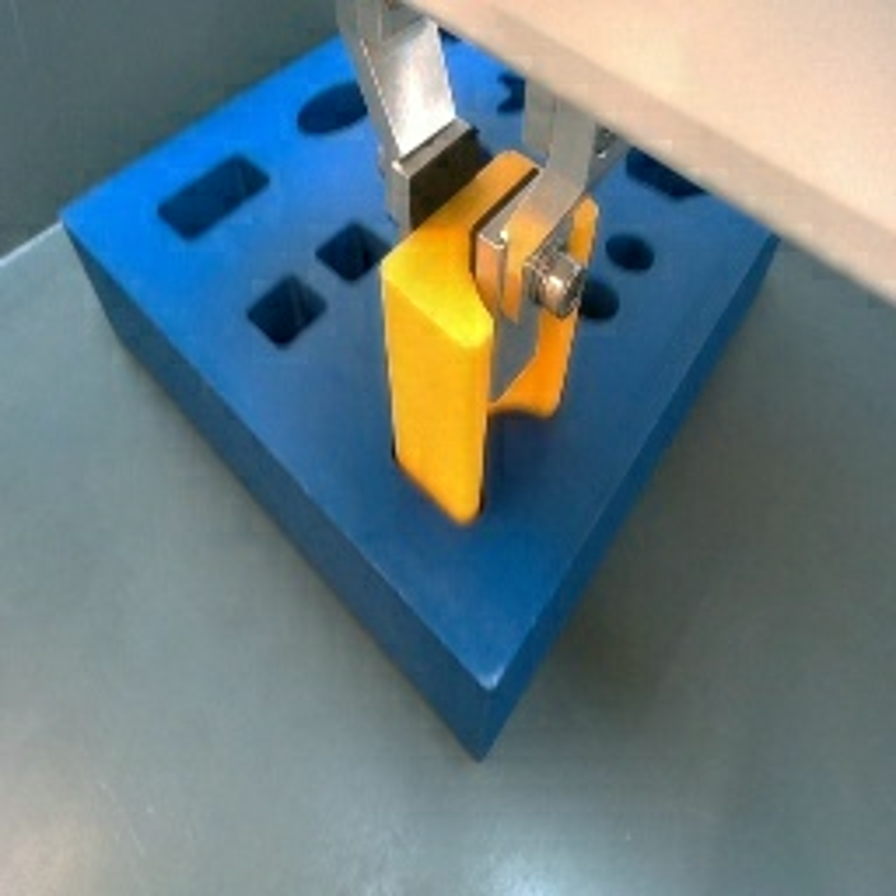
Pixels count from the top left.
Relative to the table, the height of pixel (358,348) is 50 mm.
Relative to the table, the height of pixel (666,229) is 50 mm.
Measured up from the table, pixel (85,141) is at 21 mm.
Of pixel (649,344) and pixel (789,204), pixel (789,204) is higher.
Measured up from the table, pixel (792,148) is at 146 mm.
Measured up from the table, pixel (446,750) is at 0 mm.
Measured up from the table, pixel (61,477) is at 0 mm.
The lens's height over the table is 179 mm.
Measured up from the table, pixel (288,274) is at 50 mm.
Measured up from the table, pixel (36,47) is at 58 mm.
